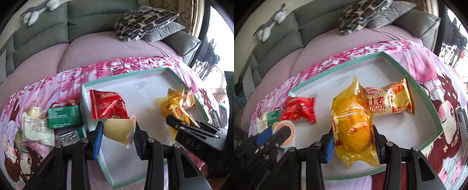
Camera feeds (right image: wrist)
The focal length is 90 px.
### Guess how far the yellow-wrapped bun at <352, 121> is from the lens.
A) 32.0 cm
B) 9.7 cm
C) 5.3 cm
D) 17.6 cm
B) 9.7 cm

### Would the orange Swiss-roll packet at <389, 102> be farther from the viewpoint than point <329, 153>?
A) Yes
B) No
A) Yes

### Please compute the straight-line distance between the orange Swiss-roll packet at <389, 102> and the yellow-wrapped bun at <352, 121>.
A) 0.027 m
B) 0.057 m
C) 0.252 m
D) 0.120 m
B) 0.057 m

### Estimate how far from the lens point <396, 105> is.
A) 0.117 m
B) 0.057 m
A) 0.117 m

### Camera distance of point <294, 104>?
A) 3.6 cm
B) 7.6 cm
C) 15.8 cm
C) 15.8 cm

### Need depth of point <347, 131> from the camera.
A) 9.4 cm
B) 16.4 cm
A) 9.4 cm

